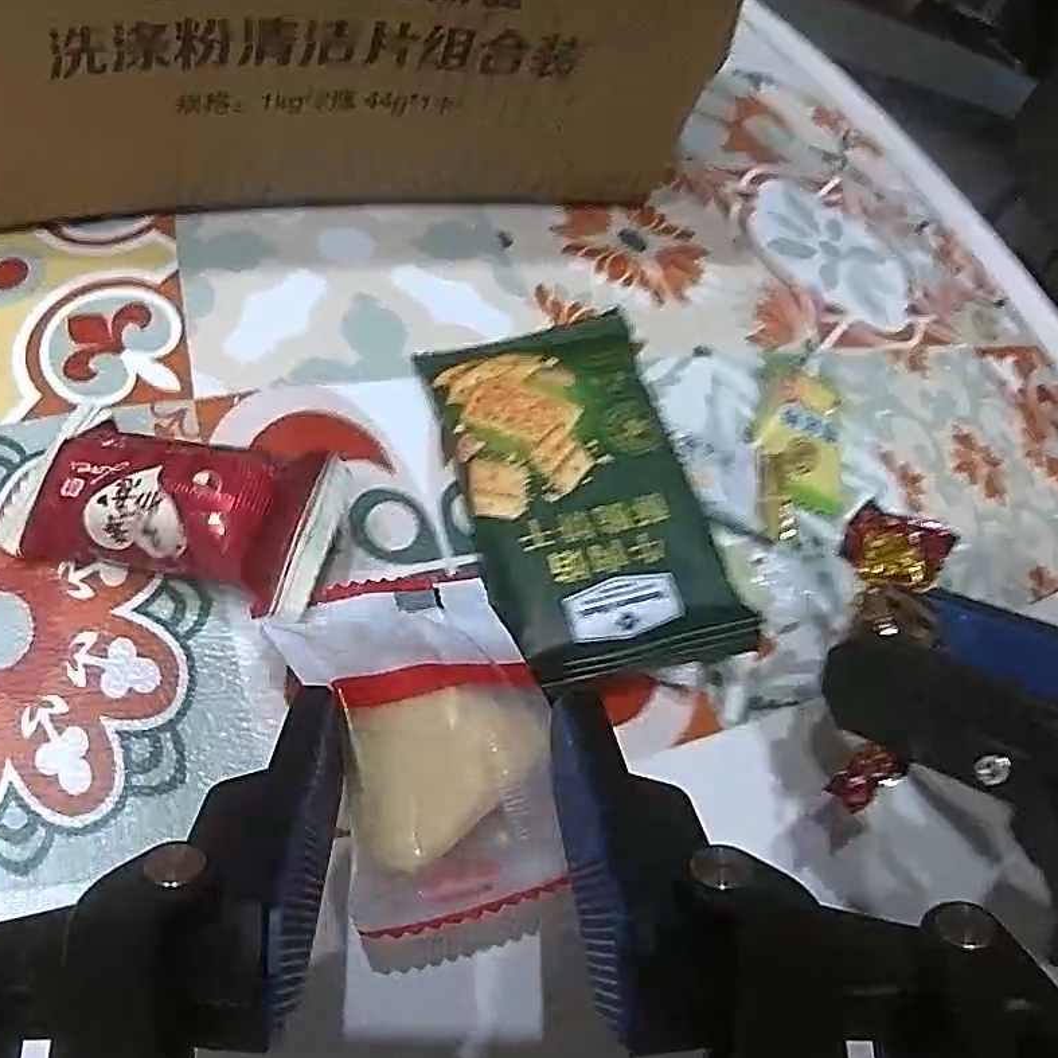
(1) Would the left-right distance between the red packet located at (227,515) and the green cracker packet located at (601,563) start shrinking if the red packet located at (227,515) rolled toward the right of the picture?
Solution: Yes.
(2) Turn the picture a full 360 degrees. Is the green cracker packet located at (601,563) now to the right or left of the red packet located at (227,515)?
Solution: Right.
